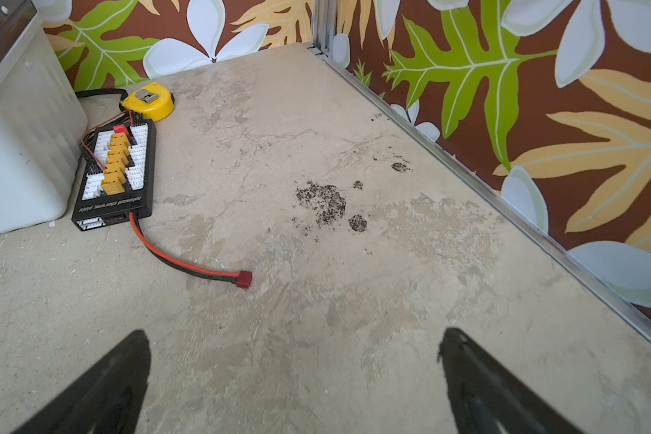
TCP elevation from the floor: 0.143 meters
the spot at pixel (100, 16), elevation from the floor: 0.083 meters
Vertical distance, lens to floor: 0.247 meters
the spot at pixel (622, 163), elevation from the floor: 0.065 meters
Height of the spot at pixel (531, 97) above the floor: 0.074 meters
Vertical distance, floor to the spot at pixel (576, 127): 0.072 meters
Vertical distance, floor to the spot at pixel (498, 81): 0.072 meters
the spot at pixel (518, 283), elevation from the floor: 0.000 meters
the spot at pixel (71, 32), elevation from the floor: 0.069 meters
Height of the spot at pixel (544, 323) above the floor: 0.000 meters
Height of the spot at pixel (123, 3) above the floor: 0.094 meters
